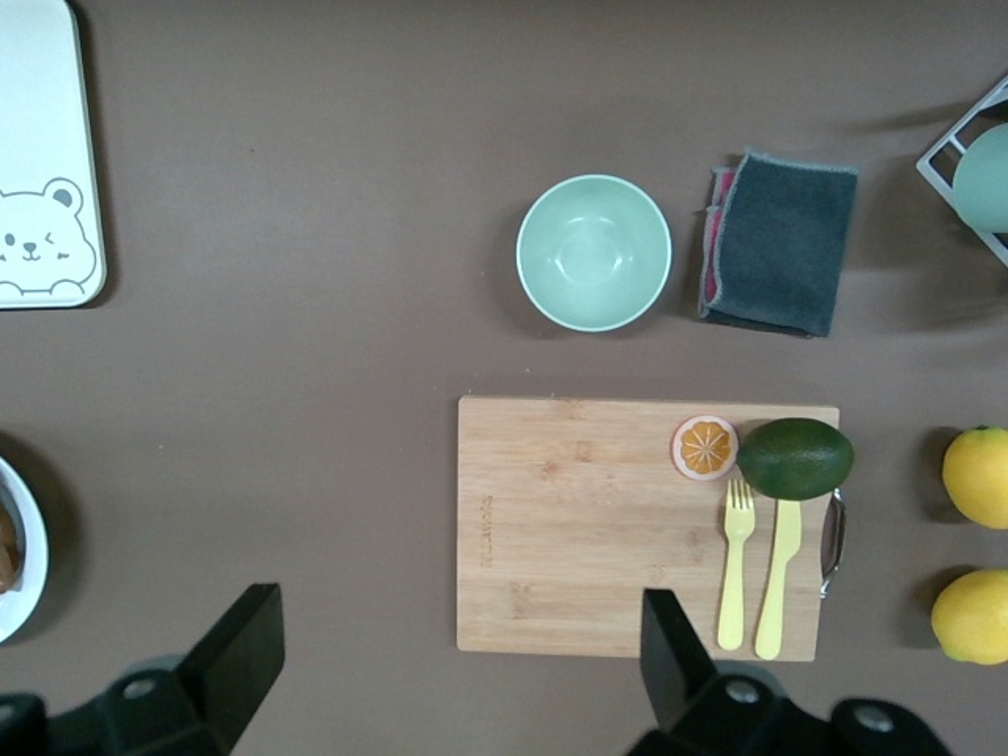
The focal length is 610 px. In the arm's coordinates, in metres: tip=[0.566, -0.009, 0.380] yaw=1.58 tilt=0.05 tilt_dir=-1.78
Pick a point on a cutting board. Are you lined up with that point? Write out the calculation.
Cutting board: pixel (578, 512)
Going straight down, the gripper lands at: (510, 404)
Offset right in the image: about 0.059 m
Offset up in the image: about -0.098 m
Image right, in the arm's axes = (cos(yaw), sin(yaw)) = (cos(1.58), sin(1.58)) = (-0.009, 1.000)
Image up, in the arm's axes = (-sin(yaw), cos(yaw)) = (-1.000, -0.009)
Move = offset right * image right + offset up * image up = 0.059 * (-0.009, 1.000) + (-0.098) * (-1.000, -0.009) = (0.097, 0.060) m
Goal = tip + move = (0.566, -0.009) + (0.097, 0.060) = (0.663, 0.051) m
Distance to move = sqrt(0.097^2 + 0.060^2) = 0.114 m
Lined up (within 0.02 m)? 0.114 >= 0.02, so no
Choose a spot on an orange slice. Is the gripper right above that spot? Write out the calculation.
Orange slice: pixel (704, 441)
Going straight down, the gripper lands at: (510, 404)
Offset right in the image: about 0.167 m
Offset up in the image: about -0.034 m
Image right, in the arm's axes = (cos(yaw), sin(yaw)) = (cos(1.58), sin(1.58)) = (-0.009, 1.000)
Image up, in the arm's axes = (-sin(yaw), cos(yaw)) = (-1.000, -0.009)
Move = offset right * image right + offset up * image up = 0.167 * (-0.009, 1.000) + (-0.034) * (-1.000, -0.009) = (0.032, 0.167) m
Goal = tip + move = (0.566, -0.009) + (0.032, 0.167) = (0.598, 0.158) m
Distance to move = sqrt(0.032^2 + 0.167^2) = 0.170 m
Lined up (within 0.02 m)? 0.170 >= 0.02, so no
